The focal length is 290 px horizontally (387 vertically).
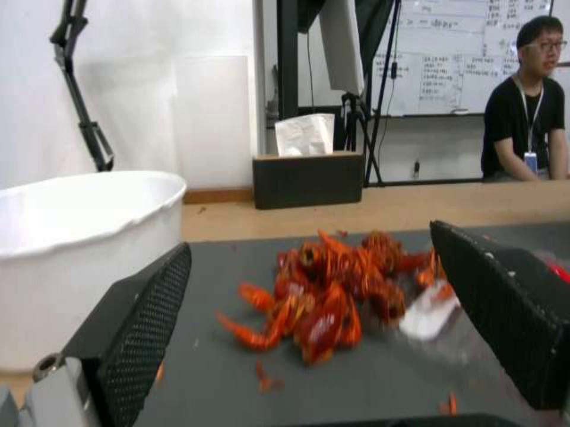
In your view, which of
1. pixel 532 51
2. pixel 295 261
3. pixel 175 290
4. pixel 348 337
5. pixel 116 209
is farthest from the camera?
pixel 532 51

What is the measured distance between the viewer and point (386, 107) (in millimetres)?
2425

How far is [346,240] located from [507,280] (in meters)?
0.367

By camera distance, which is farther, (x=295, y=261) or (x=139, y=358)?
(x=295, y=261)

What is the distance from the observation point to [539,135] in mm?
1739

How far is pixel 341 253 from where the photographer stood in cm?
33.5

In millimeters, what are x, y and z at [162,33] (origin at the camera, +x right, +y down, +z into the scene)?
(-258, -291, 608)

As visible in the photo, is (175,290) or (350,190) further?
(350,190)

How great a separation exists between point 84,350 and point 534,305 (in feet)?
0.363

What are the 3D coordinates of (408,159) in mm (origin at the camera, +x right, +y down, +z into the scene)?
(1190, -407, 2760)

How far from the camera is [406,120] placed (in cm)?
266.5

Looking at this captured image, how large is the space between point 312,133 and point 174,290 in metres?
0.538

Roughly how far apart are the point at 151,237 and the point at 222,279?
0.372ft

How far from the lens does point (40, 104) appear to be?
0.623 metres

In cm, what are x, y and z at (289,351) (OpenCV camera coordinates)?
(0.5, 8.9, 25.2)

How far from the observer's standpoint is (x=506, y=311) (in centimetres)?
7.8

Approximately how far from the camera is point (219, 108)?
1.981ft

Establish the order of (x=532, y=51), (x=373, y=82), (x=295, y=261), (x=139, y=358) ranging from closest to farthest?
(x=139, y=358) → (x=295, y=261) → (x=532, y=51) → (x=373, y=82)

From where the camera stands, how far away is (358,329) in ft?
0.828

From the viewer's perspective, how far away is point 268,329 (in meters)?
0.261

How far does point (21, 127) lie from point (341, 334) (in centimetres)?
77.2

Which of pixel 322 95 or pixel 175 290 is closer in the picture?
pixel 175 290

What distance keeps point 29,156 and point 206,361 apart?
2.219 ft
